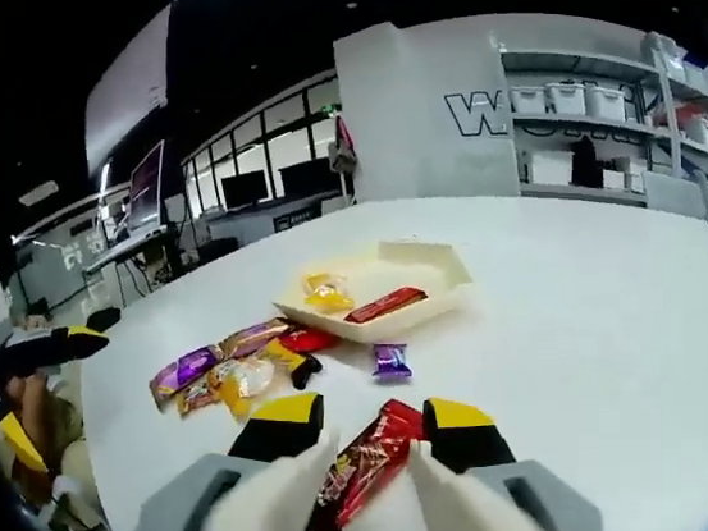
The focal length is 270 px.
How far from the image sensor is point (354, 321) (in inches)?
9.18

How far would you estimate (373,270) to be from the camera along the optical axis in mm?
371

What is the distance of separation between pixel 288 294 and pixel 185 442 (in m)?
0.188

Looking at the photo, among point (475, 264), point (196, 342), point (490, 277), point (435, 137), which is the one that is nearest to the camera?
point (196, 342)

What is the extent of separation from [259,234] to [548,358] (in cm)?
239.2

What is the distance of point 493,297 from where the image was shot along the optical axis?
256 mm

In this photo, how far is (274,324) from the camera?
0.818ft

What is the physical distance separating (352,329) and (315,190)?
3121 mm

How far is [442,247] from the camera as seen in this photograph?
0.333 m

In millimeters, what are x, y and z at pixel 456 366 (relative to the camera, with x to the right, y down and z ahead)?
(74, 74, 177)

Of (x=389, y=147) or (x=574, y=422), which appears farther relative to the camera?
(x=389, y=147)

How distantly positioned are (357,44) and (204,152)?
12.873ft

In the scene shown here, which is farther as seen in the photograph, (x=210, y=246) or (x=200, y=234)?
(x=200, y=234)

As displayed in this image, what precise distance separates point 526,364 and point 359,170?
275.6 centimetres

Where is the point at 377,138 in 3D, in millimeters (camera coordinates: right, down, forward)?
(220, -1289, 2523)

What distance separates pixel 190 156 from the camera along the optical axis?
188.30 inches

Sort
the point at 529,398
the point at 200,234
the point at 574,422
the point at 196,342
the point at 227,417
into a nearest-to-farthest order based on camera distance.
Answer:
the point at 574,422 < the point at 529,398 < the point at 227,417 < the point at 196,342 < the point at 200,234

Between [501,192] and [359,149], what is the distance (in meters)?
1.946

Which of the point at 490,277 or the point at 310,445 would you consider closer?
the point at 310,445

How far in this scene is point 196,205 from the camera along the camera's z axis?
4.764 metres

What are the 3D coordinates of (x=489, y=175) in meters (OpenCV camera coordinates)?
(0.582, -0.396, 1.021)

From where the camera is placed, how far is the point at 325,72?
9.709 feet

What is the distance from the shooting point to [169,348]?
26.6 cm
